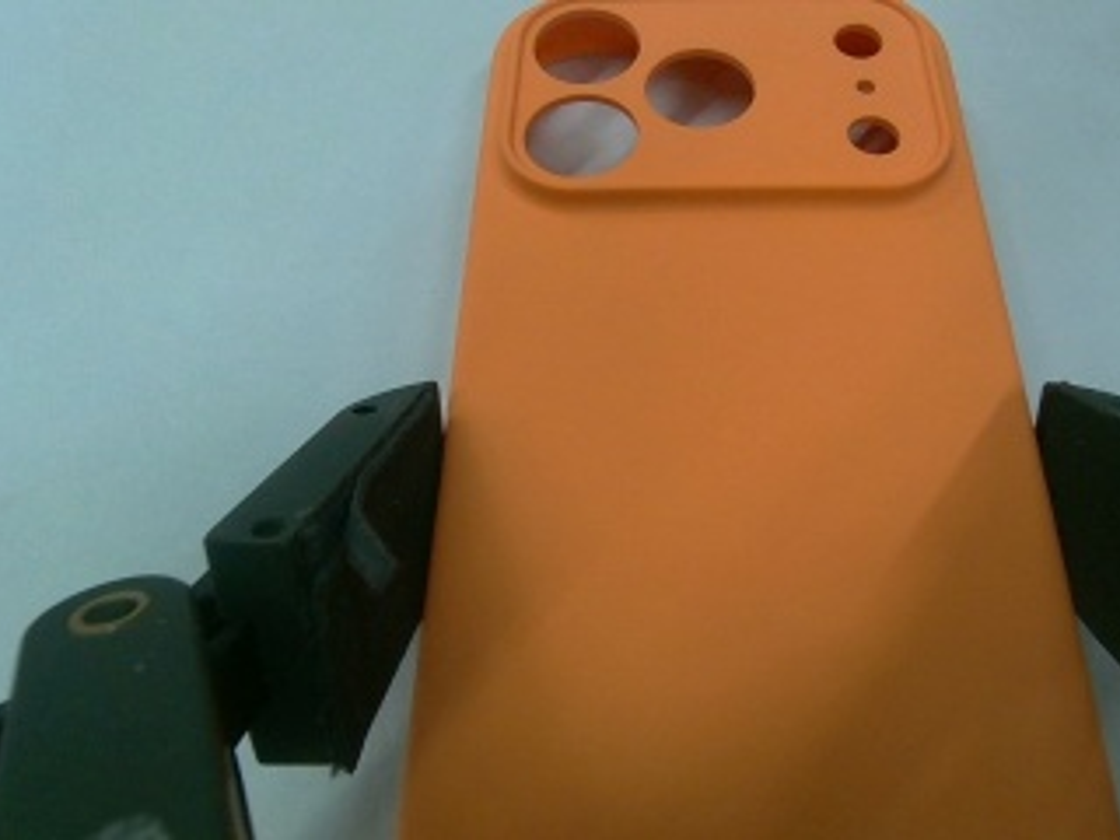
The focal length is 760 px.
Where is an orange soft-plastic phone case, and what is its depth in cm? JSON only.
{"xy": [754, 645], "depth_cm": 7.6}
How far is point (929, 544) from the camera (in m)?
0.080
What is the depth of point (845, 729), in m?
0.073
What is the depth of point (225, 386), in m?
0.112
